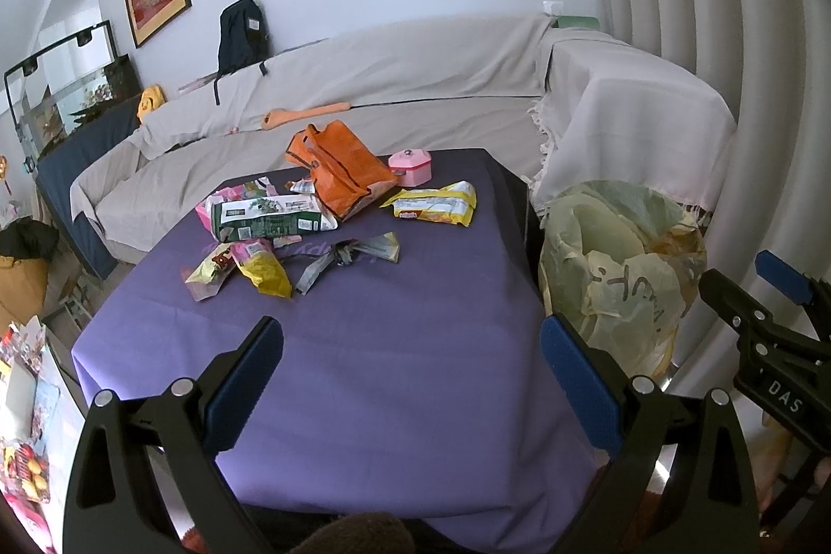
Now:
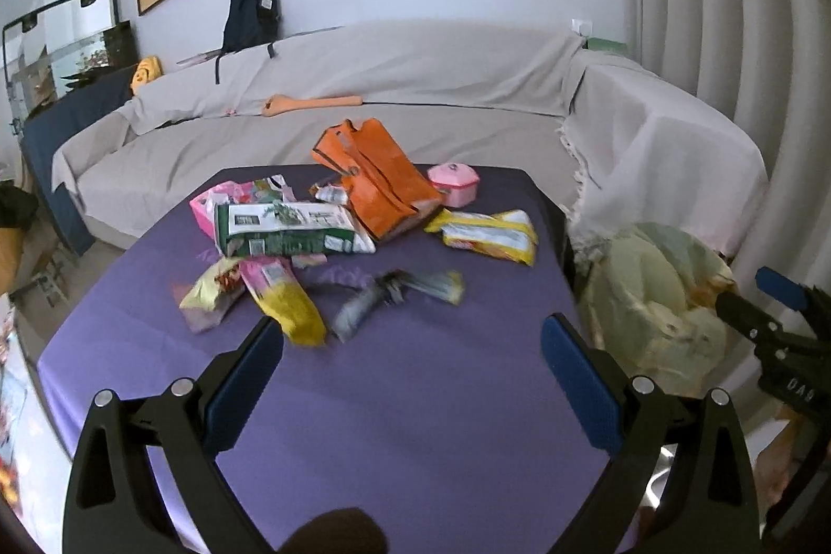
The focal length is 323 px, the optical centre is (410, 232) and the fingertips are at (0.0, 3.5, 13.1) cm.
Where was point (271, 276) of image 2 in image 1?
[252, 251]
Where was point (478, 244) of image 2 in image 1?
[421, 213]
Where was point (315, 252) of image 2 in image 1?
[291, 233]
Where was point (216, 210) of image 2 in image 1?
[213, 208]
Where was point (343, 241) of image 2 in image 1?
[312, 221]
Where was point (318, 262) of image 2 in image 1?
[294, 241]
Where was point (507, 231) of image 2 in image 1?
[446, 199]
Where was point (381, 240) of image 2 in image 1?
[343, 218]
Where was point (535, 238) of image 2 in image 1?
[474, 203]
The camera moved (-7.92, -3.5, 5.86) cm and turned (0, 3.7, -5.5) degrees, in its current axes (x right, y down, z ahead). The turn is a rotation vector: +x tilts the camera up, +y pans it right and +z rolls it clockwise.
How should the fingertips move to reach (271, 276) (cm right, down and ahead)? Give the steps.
Same point in image 1: (252, 251)
Lens distortion: too large to triangulate
Depth by eye ≈ 25.9 cm
Right of the camera ≈ -12.0 cm
Down from the camera ≈ 3.9 cm
From the fingertips = (right, down, depth) − fingertips = (-12.0, 3.9, 25.9) − (0.0, 3.5, 13.1) = (-12.0, 0.4, 12.8) cm
Would closing now pinch that exact spot? no
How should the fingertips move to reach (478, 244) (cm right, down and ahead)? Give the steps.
Same point in image 1: (421, 213)
Lens distortion: small
With the camera's turn undone = (421, 213) rotated by (0, -3.7, 5.5) degrees = (402, 213)
Parallax in x = 402 − 478 = -76 px
Pixels from centre = 402 − 410 = -8 px
Depth = (focal length × move right − pixels from centre × move ahead) ÷ parallax = (323 × (-7.92) − (-8) × 5.86) ÷ (-76) = (-2558.16 − (-46.88)) ÷ (-76) = -2511.28 ÷ (-76) = 33.0 cm
Right of the camera ≈ 7.1 cm
Down from the camera ≈ 1.3 cm
From the fingertips = (right, down, depth) − fingertips = (7.1, 1.3, 33.0) − (0.0, 3.5, 13.1) = (7.1, -2.2, 19.9) cm
Would closing now pinch that exact spot? no
